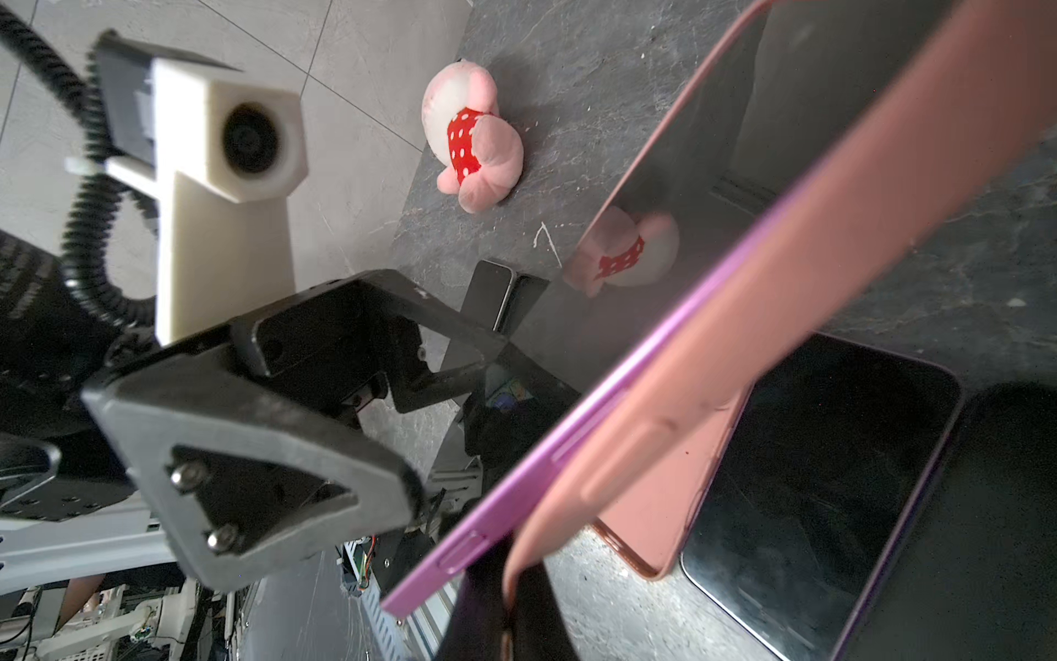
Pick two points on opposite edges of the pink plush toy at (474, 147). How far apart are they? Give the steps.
Actual size ≈ 16.1 cm
Edge pixels: (455, 62), (489, 207)
Size in the image = √((489 − 455)² + (207 − 62)²) = 149 px
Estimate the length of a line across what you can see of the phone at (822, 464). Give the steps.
Actual size ≈ 14.8 cm
Edge pixels: (738, 620), (884, 351)
Size in the image = √((884 − 738)² + (620 − 351)²) = 306 px
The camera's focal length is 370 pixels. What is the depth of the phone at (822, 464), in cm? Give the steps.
Distance from the camera = focal length × actual size ÷ size in the image = 370 × 14.8 ÷ 306 = 17.9 cm
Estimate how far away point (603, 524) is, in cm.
26.0
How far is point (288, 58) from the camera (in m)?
0.550
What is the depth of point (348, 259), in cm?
67.3
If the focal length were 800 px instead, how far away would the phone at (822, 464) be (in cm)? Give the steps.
Distance from the camera = focal length × actual size ÷ size in the image = 800 × 14.8 ÷ 306 = 38.7 cm
